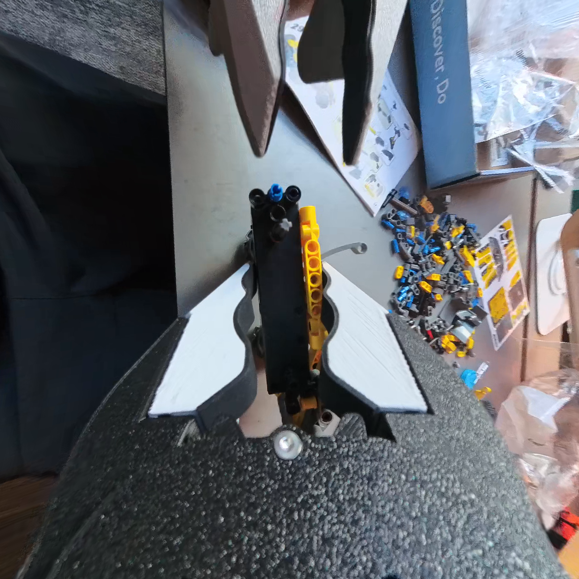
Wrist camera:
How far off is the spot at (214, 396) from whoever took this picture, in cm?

Roughly 6 cm.

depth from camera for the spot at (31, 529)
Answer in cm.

Roughly 67 cm.

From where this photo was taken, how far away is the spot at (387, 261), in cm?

Roughly 29 cm.

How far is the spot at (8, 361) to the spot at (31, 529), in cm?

Roughly 89 cm.

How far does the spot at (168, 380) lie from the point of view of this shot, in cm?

Roughly 7 cm.

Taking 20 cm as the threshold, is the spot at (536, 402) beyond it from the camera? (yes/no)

Yes.

